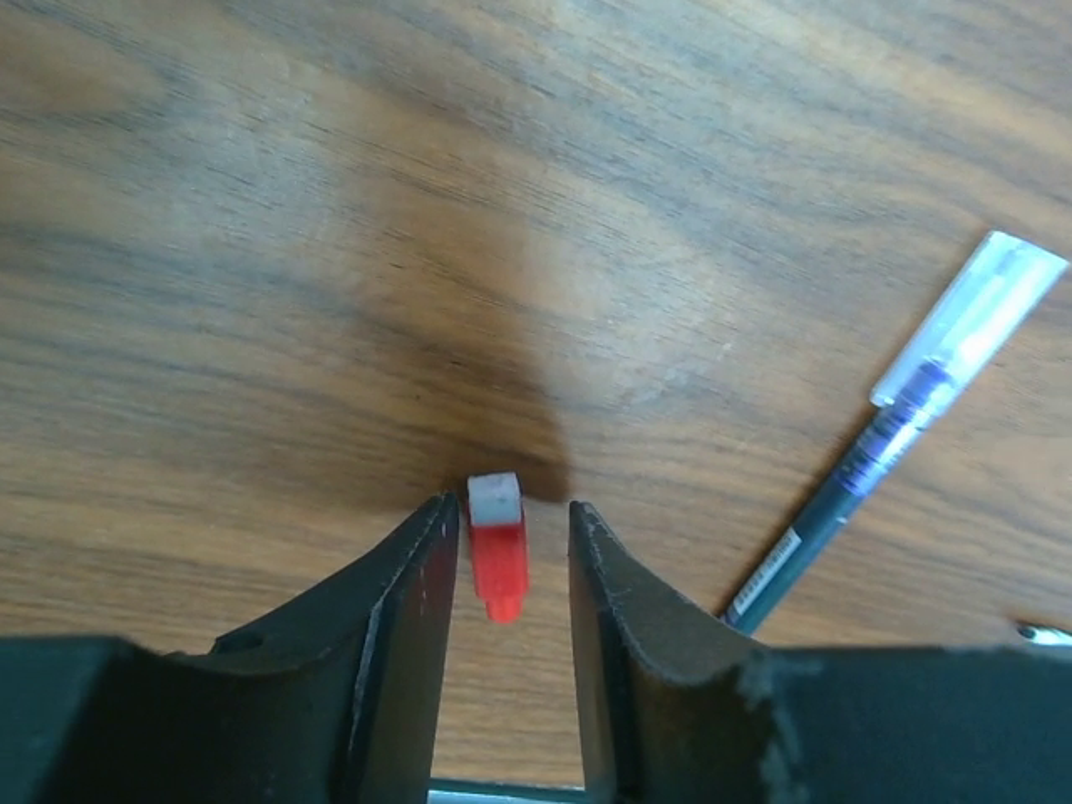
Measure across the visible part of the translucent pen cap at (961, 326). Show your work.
True span ≈ 1.5 cm
Edges: (936, 307), (995, 351)
Apparent span = √((995 − 936)² + (351 − 307)²) = 74 px
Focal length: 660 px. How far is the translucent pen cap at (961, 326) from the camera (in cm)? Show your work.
Distance from the camera = focal length × true span / apparent span = 660 × 1.5 / 74 = 13.4 cm
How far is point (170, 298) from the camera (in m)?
0.119
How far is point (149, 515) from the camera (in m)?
0.144
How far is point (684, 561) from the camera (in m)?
0.176
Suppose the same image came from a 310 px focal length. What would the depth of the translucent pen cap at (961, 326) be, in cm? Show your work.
Distance from the camera = focal length × true span / apparent span = 310 × 1.5 / 74 = 6.3 cm
